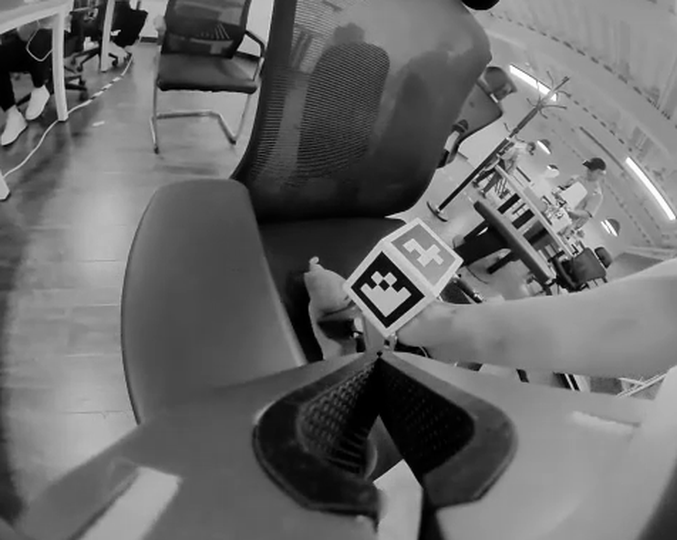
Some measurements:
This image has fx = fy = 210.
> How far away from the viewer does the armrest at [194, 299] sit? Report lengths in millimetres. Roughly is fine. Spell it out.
ninety-nine millimetres
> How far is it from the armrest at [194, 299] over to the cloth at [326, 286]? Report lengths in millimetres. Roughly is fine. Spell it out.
two hundred nine millimetres
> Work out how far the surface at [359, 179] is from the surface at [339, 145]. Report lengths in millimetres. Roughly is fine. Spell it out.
eighty-nine millimetres
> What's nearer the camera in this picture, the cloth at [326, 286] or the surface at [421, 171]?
the cloth at [326, 286]
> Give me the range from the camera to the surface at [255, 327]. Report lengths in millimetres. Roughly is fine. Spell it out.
one hundred four millimetres
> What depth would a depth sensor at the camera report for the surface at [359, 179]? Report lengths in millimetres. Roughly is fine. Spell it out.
three hundred ninety-eight millimetres
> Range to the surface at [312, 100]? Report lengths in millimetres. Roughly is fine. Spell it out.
two hundred fifty millimetres
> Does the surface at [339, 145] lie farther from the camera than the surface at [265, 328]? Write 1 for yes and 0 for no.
1
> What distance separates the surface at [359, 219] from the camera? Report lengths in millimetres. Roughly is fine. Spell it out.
five hundred six millimetres
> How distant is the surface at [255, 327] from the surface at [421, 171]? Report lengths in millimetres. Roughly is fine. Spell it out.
four hundred eighty-three millimetres
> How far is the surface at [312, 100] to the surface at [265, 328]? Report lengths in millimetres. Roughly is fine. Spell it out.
three hundred millimetres
